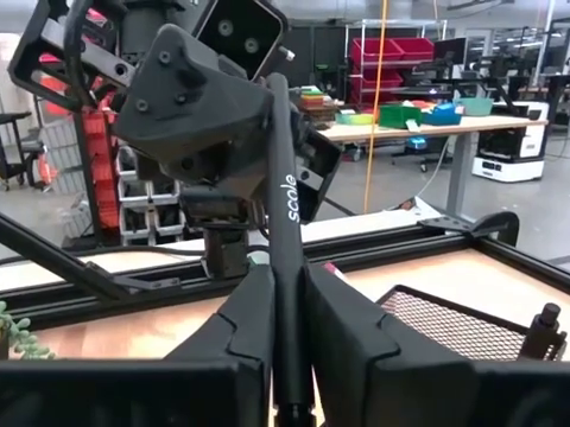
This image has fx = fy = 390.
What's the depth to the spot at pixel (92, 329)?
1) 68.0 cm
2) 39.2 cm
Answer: 2)
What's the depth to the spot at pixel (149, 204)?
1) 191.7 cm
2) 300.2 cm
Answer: 1)
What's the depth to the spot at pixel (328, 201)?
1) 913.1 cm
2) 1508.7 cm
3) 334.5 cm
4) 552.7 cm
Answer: 3)
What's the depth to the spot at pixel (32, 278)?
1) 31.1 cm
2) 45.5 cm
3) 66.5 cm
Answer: 2)
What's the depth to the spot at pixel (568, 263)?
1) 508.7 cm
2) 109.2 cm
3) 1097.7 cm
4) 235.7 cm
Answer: 4)
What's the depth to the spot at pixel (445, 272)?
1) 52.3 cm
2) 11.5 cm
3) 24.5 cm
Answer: 1)
